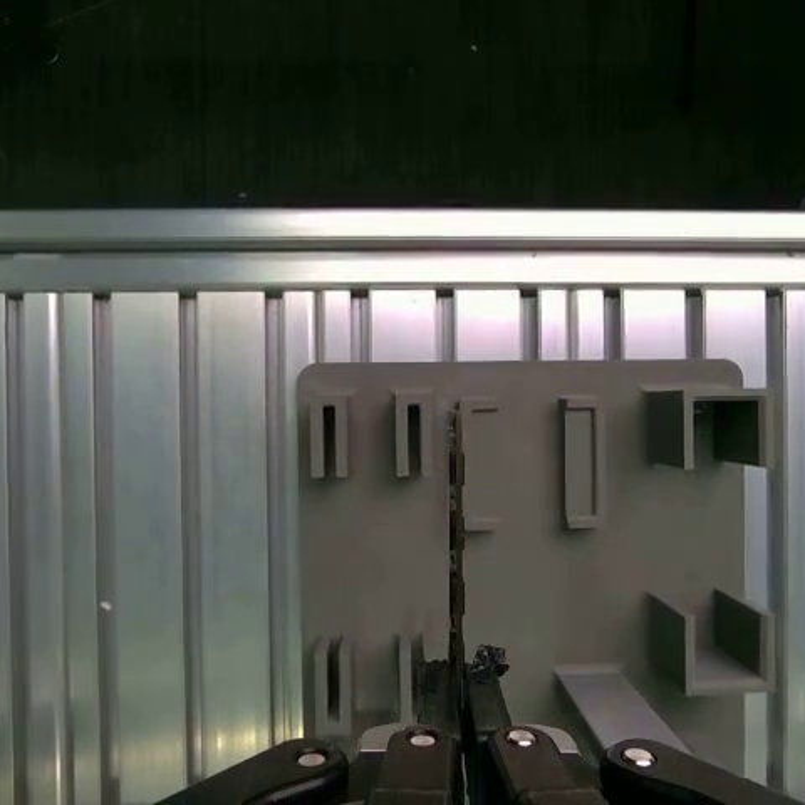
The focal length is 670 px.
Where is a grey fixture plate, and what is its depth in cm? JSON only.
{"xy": [604, 552], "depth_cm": 30.5}
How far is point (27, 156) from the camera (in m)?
1.110
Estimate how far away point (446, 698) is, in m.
0.145
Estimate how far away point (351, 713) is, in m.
0.284
